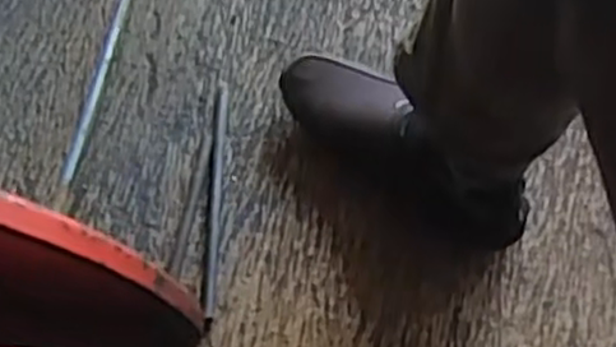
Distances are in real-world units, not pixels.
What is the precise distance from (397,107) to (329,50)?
15.8 cm

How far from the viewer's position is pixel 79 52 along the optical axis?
0.884 m

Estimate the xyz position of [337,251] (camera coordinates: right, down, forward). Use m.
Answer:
(0.027, 0.072, 0.769)

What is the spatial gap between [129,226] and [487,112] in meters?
0.368

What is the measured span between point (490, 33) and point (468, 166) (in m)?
0.169

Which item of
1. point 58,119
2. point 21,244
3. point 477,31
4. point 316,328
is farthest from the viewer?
point 58,119

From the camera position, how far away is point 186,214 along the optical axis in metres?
0.785

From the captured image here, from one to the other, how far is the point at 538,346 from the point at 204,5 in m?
0.493

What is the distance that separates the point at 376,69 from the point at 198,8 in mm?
209

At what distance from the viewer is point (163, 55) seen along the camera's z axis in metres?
0.881

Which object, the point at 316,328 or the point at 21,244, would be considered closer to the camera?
the point at 21,244

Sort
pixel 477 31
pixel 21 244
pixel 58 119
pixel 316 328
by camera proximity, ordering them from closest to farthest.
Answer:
pixel 21 244, pixel 477 31, pixel 316 328, pixel 58 119

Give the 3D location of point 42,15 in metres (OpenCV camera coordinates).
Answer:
(-0.290, -0.172, 0.912)

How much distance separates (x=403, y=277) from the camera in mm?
761

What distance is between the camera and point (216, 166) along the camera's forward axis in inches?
31.90

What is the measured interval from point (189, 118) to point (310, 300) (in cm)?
22.7

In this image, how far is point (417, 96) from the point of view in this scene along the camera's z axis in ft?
2.160

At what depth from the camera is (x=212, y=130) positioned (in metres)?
0.830

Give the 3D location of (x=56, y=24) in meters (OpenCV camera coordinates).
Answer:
(-0.272, -0.161, 0.904)

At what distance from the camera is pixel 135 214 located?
78.5 cm

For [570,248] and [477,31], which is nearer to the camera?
[477,31]

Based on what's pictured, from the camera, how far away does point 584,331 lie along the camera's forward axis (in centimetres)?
73.8

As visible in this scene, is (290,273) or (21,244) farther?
(290,273)
